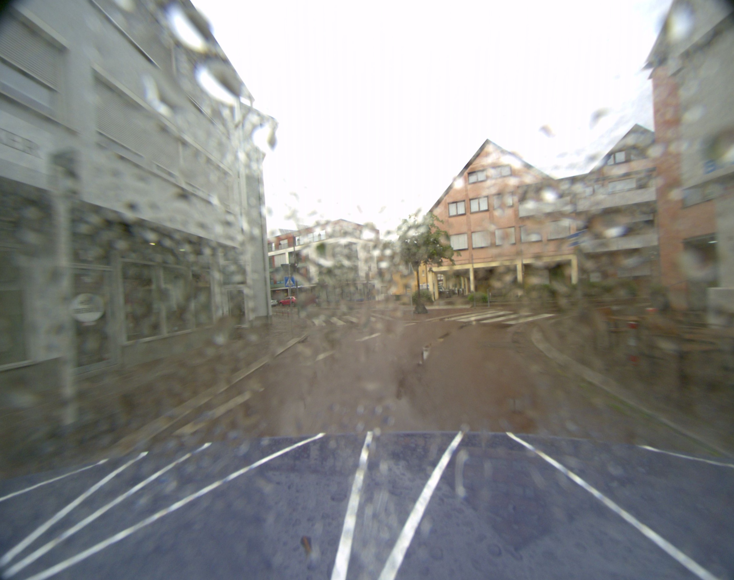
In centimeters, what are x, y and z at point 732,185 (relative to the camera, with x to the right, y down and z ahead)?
(749, -212, 548)

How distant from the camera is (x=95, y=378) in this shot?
229 inches

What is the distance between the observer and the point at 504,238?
24.3 m

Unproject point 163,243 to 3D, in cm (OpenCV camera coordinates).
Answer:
(-539, -122, 727)

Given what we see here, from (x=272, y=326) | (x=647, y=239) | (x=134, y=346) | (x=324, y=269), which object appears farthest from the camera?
(x=324, y=269)

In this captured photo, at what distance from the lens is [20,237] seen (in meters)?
4.77

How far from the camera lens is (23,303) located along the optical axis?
475 centimetres

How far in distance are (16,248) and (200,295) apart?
5.22m

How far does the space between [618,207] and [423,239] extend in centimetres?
1878

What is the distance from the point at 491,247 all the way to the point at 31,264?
26531 millimetres

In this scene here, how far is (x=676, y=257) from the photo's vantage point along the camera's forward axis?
11.1 meters

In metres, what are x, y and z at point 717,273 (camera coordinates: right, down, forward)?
(7.63, -0.36, 5.78)

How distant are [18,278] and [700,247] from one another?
20130 millimetres

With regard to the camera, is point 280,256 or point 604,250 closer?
point 604,250

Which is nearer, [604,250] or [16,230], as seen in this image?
[16,230]

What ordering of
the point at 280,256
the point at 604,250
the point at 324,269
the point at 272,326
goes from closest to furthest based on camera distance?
the point at 272,326 → the point at 604,250 → the point at 324,269 → the point at 280,256

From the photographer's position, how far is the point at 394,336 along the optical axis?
969cm

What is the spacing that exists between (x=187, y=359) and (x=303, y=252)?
126 feet

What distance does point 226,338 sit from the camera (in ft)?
37.8

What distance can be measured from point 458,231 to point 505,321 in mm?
15828

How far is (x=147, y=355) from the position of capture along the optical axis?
274 inches

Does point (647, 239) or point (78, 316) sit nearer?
point (78, 316)

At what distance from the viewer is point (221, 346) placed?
31.7 ft
